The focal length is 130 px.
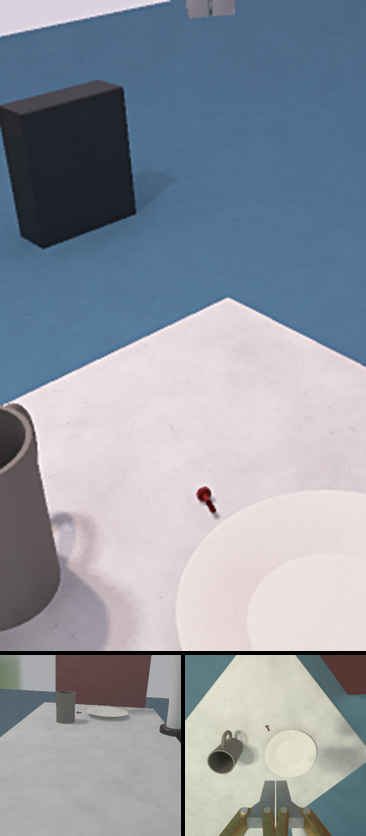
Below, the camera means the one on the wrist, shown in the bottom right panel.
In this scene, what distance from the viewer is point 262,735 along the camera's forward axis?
404 millimetres

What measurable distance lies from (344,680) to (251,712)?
811mm

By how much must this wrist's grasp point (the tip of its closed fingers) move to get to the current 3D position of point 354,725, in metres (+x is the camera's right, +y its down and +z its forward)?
(0.659, -0.201, 0.946)

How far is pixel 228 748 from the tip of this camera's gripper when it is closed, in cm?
24.1

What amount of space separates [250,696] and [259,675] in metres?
0.061

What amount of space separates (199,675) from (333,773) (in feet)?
3.463

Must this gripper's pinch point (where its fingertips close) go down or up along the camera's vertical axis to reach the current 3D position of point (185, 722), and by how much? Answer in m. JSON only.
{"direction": "up", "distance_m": 0.105}

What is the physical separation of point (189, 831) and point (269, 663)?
711 mm

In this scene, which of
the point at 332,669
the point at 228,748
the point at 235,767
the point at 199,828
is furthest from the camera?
the point at 332,669

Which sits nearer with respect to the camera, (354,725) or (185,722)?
(185,722)

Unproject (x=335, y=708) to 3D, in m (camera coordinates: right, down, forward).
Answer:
(0.182, -0.113, 0.382)

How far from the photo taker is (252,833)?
0.557 meters

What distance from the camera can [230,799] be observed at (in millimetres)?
488

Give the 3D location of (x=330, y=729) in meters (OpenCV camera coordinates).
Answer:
(0.176, -0.051, 0.405)

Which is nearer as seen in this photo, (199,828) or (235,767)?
(235,767)

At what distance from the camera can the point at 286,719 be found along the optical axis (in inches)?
15.32

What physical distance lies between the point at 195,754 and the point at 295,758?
1.094ft

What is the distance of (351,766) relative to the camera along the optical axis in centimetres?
45.4

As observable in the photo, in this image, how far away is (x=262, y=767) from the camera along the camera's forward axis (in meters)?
0.444

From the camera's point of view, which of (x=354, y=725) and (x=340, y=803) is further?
(x=340, y=803)

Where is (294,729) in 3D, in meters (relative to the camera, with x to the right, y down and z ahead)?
(0.059, -0.049, 0.402)

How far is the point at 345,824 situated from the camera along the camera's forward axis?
146.9 centimetres

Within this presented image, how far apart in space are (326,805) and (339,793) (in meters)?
0.191

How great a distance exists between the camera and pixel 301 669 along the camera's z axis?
1.129 feet

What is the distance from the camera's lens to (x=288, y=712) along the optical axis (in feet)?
1.254

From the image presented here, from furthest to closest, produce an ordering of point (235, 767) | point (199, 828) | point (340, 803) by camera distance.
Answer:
point (340, 803), point (199, 828), point (235, 767)

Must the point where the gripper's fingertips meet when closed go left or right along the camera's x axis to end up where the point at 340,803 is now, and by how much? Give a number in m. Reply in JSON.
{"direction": "right", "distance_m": 0.701}
